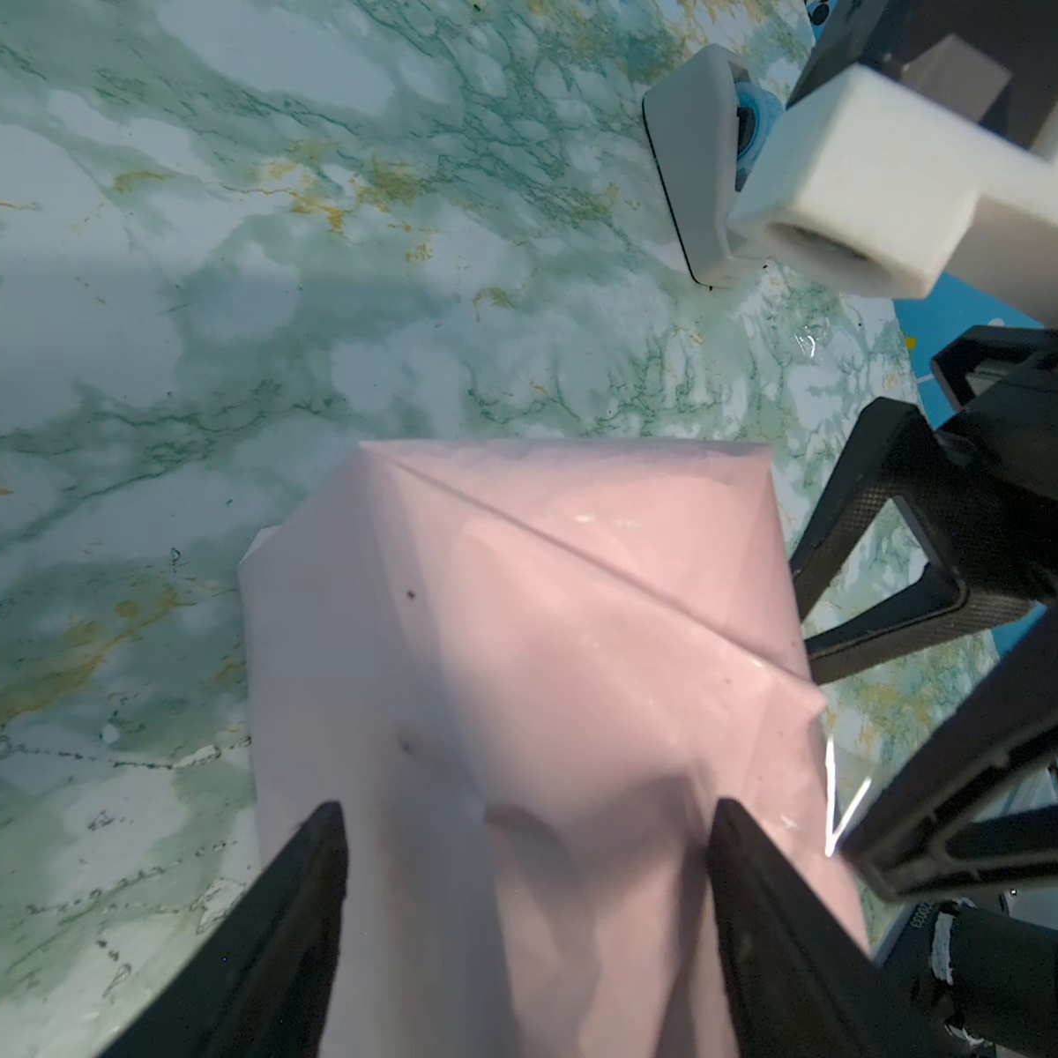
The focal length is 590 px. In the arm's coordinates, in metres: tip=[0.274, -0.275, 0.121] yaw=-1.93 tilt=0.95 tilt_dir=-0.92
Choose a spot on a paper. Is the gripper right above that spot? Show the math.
Paper: pixel (525, 644)
Going straight down, the gripper lands at: (518, 833)
Offset right in the image ≈ -0.014 m
Offset up in the image ≈ 0.026 m
Image right, in the arm's axes = (cos(yaw), sin(yaw)) = (cos(-1.93), sin(-1.93)) = (-0.352, -0.936)
Image up, in the arm's axes = (-sin(yaw), cos(yaw)) = (0.936, -0.352)
Move = offset right × image right + offset up × image up = -0.014 × (-0.352, -0.936) + 0.026 × (0.936, -0.352) = (0.029, 0.004) m
Target = tip + move = (0.274, -0.275) + (0.029, 0.004) = (0.303, -0.271) m
Length of the move = √(0.029² + 0.004²) = 0.029 m
Lined up (within 0.02 m)? 0.029 ≥ 0.02, so no
